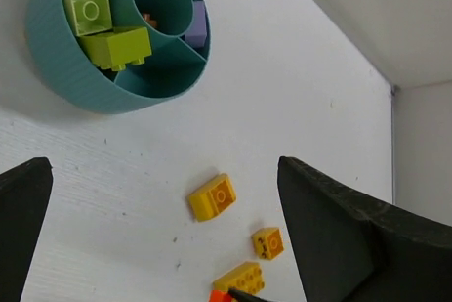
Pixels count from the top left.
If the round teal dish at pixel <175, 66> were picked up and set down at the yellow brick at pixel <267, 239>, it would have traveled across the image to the right.
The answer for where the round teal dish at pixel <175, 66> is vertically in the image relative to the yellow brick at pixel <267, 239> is up.
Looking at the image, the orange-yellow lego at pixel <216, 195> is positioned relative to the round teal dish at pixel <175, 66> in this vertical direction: down.
